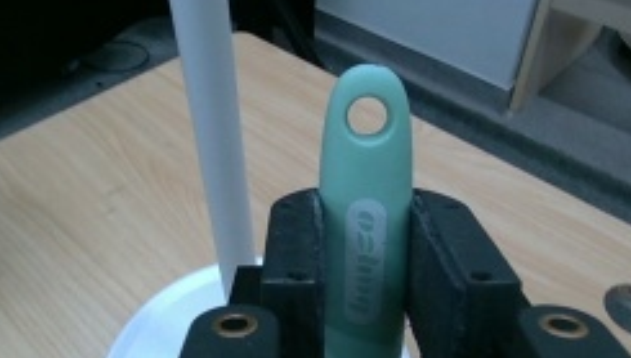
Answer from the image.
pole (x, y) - (207,73)
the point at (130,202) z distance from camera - 500 mm
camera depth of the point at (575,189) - 1428 mm
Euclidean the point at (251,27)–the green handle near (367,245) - 1621 mm
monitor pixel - not visible
